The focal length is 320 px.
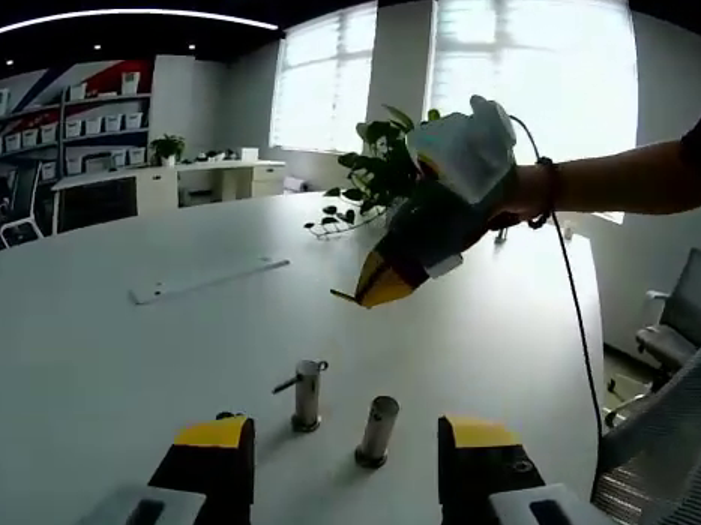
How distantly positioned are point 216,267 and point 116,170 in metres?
3.409

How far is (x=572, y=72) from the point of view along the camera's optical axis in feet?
5.340

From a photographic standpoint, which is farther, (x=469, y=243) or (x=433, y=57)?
(x=433, y=57)

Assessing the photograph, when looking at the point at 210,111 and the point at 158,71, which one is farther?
the point at 210,111

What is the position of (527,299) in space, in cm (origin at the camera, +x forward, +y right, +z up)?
(56.6, 35.6, -6.9)

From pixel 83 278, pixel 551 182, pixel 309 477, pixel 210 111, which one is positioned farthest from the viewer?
pixel 210 111

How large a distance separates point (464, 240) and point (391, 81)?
2.984 meters

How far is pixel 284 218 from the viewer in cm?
92.7

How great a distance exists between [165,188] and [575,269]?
3047mm

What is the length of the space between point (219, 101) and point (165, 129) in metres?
1.145

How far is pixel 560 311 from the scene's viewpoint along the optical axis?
20.82 inches

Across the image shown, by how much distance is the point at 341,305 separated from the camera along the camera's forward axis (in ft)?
1.518

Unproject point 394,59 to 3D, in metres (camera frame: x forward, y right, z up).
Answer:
(2.585, 0.429, 1.957)

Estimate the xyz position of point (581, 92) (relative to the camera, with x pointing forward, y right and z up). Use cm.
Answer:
(162.8, 170.7, 128.6)

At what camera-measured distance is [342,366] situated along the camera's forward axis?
0.332 m

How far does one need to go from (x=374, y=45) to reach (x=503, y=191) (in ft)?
10.744

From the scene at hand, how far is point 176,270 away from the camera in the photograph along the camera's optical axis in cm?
50.8

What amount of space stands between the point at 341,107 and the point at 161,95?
3.313m

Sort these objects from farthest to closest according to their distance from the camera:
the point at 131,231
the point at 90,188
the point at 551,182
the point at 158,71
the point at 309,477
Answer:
the point at 158,71, the point at 90,188, the point at 131,231, the point at 551,182, the point at 309,477

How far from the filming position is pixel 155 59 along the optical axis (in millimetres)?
3745

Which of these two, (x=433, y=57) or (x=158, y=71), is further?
(x=158, y=71)

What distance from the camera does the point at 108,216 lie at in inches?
128.07

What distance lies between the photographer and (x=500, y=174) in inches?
8.18
